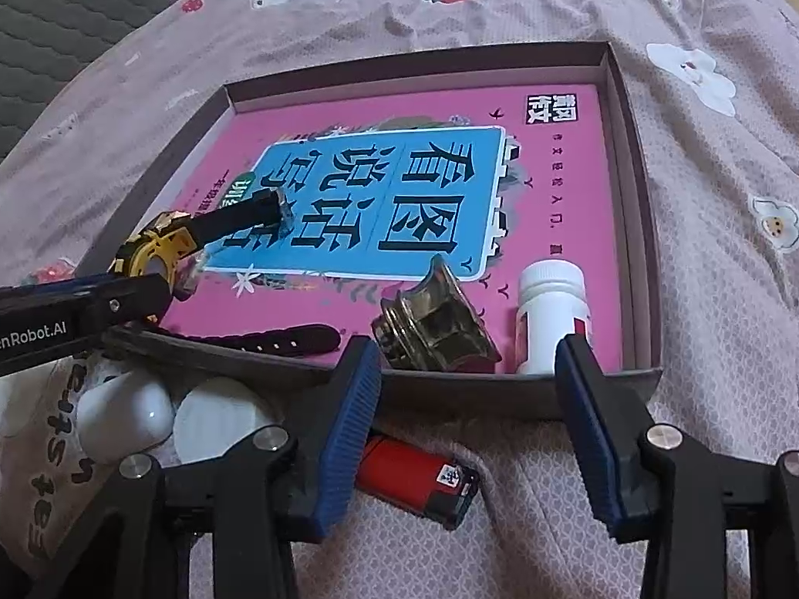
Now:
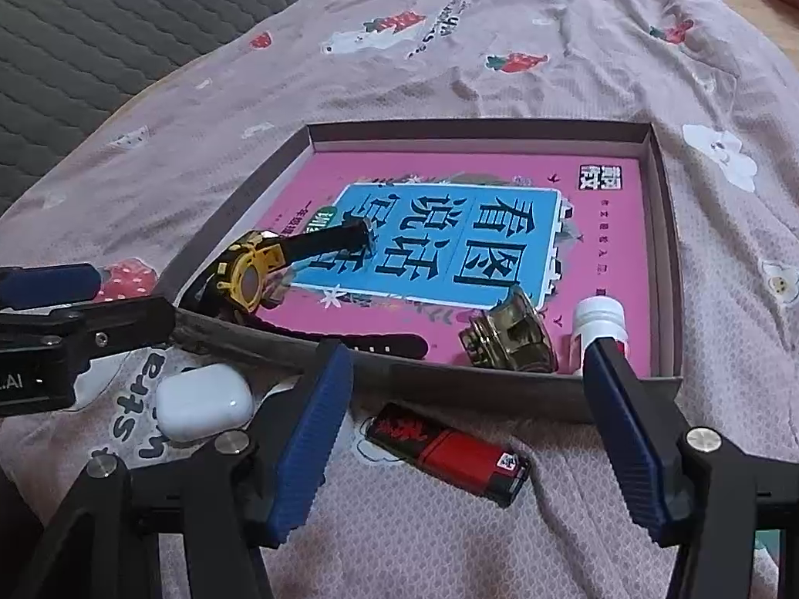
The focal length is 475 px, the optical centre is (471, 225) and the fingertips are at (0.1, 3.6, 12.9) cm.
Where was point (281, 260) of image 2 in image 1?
[191, 243]
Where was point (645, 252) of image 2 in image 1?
[608, 194]
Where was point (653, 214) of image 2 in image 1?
[616, 148]
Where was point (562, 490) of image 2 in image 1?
[518, 507]
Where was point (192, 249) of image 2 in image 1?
[103, 241]
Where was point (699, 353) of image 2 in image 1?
[683, 323]
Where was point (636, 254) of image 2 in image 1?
[597, 198]
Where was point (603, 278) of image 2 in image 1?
[557, 231]
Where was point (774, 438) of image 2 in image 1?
[781, 425]
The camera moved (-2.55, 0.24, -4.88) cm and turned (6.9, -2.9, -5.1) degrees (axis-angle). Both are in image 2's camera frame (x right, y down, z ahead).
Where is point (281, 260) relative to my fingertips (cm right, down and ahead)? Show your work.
Match in image 1: (191, 243)
Lens distortion: too large to triangulate
Estimated depth ≈ 28.7 cm
Right of the camera ≈ -12.2 cm
Down from the camera ≈ 2.2 cm
From the fingertips = (right, down, depth) - fingertips = (-12.2, 2.2, 28.7) - (0.1, 3.6, 12.9) = (-12.3, -1.4, 15.8) cm
Between the fingers? no
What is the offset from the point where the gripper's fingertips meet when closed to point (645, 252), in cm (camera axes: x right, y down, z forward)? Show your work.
Match in image 1: (608, 194)
Lens distortion: too large to triangulate
Estimated depth ≈ 27.0 cm
Right of the camera ≈ 10.4 cm
Down from the camera ≈ 1.6 cm
From the fingertips = (right, down, depth) - fingertips = (10.4, 1.6, 27.0) - (0.1, 3.6, 12.9) = (10.3, -2.0, 14.1) cm
Between the fingers? no
